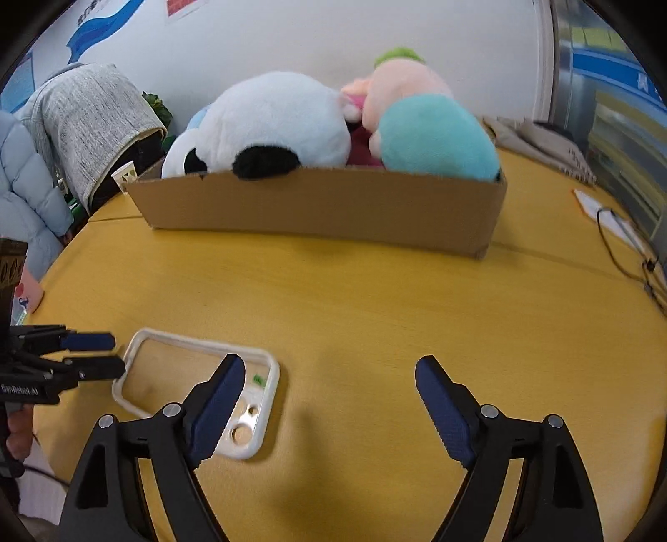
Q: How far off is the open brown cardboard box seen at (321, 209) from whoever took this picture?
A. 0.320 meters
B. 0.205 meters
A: B
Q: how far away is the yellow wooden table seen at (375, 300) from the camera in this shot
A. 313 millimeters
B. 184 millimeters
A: B
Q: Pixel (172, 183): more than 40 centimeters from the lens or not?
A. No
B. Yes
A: A
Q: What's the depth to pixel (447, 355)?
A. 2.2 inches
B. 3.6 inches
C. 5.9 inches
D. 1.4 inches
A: C
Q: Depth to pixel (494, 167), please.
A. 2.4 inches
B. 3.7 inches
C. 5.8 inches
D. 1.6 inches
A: C
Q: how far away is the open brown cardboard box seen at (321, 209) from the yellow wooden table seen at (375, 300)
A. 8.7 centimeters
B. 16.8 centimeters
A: A
